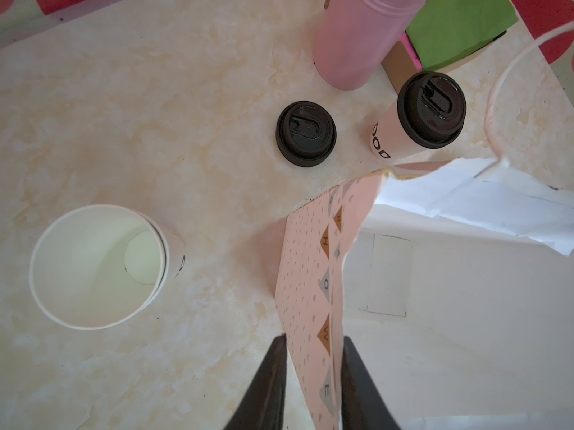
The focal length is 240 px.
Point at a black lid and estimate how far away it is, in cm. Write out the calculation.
Pixel: (306, 131)
Endpoints: (283, 155), (327, 111)
Apparent span = sqrt((327 - 283)**2 + (155 - 111)**2) = 62 px
Real span ~ 8.6 cm
Depth = focal length * real span / apparent span = 240 * 8.6 / 62 = 33.3 cm
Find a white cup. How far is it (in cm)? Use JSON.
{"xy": [105, 258], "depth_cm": 24.7}
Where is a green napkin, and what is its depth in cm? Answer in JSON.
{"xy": [452, 26], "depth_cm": 40.6}
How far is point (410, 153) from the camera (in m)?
0.33
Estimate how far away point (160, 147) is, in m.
0.32
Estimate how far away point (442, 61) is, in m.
0.39
